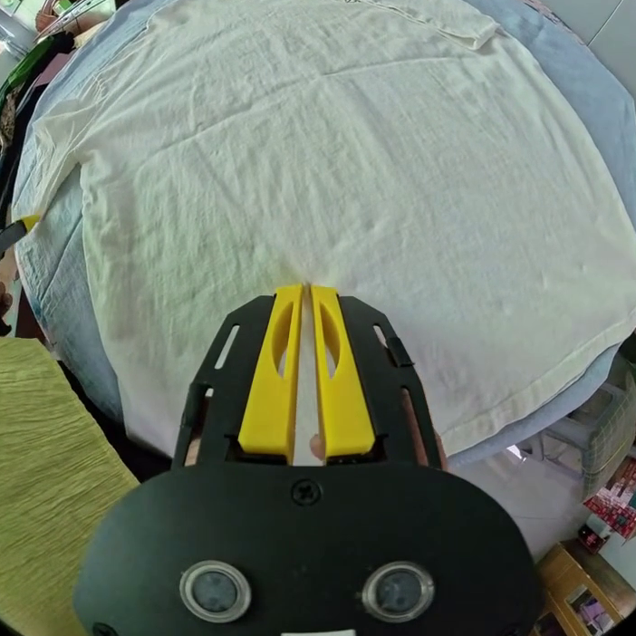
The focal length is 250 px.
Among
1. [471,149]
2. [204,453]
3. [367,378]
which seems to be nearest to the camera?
[204,453]

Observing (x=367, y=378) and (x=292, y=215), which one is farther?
(x=292, y=215)

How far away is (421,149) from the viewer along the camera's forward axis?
0.179m

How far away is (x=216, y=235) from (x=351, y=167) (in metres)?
0.127

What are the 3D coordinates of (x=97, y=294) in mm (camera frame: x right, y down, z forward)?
(-226, -20, 201)

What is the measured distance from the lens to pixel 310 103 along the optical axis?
0.609 ft

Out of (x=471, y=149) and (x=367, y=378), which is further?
(x=471, y=149)

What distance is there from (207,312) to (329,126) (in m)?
0.194

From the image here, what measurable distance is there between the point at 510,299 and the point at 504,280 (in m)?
0.017

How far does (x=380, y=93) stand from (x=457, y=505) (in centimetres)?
28.8

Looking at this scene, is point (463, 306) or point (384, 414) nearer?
point (384, 414)

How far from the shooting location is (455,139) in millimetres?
176

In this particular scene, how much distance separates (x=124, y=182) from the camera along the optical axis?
20.0 centimetres

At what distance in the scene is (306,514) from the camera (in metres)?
0.044

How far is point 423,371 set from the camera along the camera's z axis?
0.189 meters

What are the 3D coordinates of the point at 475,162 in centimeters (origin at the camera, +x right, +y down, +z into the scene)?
(14.2, -13.5, 17.6)

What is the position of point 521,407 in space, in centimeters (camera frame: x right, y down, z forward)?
(18.5, 8.3, 18.2)

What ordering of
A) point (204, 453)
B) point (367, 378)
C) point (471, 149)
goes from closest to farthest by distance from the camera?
1. point (204, 453)
2. point (367, 378)
3. point (471, 149)

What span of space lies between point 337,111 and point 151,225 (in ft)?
0.670

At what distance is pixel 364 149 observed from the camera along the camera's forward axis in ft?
0.603

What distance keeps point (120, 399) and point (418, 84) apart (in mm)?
445

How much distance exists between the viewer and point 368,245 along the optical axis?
0.616 feet

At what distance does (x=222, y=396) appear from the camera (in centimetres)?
7.1
